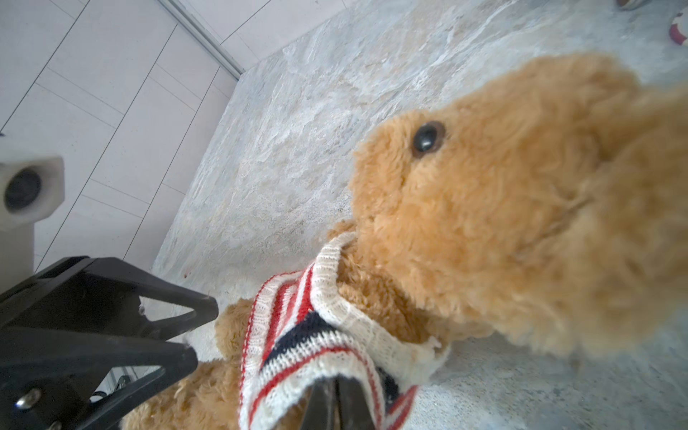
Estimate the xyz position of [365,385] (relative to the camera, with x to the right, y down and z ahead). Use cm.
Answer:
(1.1, 4.6, 7.7)

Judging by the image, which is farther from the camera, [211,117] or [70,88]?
[211,117]

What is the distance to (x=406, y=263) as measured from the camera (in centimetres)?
9.6

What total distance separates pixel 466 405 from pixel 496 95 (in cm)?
16.8

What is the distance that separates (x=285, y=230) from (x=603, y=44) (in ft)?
1.088

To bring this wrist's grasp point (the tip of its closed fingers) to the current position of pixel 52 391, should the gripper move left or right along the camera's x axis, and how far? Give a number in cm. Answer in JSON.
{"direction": "left", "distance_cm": 12.9}

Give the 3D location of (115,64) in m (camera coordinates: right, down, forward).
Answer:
(-0.495, -0.362, 0.556)

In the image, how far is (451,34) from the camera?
275mm

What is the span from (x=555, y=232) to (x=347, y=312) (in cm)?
7.1

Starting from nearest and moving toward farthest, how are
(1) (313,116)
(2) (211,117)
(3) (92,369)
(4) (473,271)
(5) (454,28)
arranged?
(4) (473,271)
(3) (92,369)
(5) (454,28)
(1) (313,116)
(2) (211,117)

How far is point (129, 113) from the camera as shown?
58.1 cm

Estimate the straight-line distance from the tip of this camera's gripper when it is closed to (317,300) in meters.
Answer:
0.025

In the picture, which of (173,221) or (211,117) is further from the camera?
(211,117)

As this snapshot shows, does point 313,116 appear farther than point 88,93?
No

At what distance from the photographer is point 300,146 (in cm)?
37.9

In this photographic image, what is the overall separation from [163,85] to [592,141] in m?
0.821

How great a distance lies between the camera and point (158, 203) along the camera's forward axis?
0.638 metres

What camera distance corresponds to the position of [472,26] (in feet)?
0.858

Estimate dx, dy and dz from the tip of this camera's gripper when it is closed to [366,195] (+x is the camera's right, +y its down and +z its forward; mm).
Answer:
(17, -66, 19)

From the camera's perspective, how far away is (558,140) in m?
0.066

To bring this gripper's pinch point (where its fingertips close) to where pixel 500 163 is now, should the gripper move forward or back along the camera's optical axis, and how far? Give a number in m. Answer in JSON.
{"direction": "back", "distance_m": 0.022}

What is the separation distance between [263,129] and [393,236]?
1.497 feet

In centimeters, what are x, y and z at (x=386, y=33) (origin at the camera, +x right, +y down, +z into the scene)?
(8.0, -26.9, 35.0)

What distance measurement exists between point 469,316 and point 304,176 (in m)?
0.293

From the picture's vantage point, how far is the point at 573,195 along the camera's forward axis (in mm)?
66

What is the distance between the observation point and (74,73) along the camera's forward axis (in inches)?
20.19

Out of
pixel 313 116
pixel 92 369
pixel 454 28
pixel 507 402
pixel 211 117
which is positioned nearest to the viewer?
pixel 92 369
